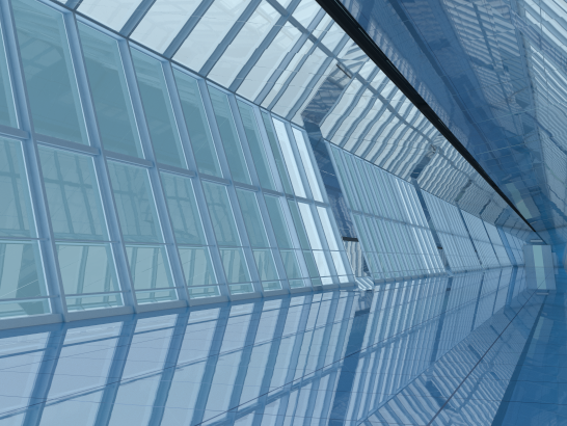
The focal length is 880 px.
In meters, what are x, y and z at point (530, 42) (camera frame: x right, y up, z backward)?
(3.91, 2.65, -14.13)

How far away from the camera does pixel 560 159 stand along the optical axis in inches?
1290

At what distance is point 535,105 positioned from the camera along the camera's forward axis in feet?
66.4

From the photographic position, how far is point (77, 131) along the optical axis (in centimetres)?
3801

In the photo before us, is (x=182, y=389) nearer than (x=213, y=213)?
Yes

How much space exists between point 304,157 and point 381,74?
892 centimetres

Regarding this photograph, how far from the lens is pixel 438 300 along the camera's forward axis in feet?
59.7

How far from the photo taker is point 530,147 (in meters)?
27.6

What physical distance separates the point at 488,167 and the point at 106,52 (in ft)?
58.8

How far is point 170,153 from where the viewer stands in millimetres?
36428

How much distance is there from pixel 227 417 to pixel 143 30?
10.5 m

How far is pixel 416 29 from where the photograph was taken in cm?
1206

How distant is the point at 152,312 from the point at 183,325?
260cm

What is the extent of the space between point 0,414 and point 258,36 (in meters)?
9.13

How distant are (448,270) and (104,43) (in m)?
18.3

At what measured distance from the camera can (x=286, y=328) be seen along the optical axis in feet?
35.0

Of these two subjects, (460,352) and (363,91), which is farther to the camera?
(363,91)

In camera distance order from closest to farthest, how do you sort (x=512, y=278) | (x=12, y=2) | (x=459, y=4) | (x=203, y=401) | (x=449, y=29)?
1. (x=203, y=401)
2. (x=459, y=4)
3. (x=449, y=29)
4. (x=512, y=278)
5. (x=12, y=2)

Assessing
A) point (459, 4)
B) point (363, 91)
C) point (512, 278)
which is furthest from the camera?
point (512, 278)

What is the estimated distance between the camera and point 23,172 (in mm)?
38833

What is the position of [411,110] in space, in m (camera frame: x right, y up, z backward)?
(2.65, 2.08, -18.67)

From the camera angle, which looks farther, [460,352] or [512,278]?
[512,278]

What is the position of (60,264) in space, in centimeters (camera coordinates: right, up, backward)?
(-887, -201, -3670)
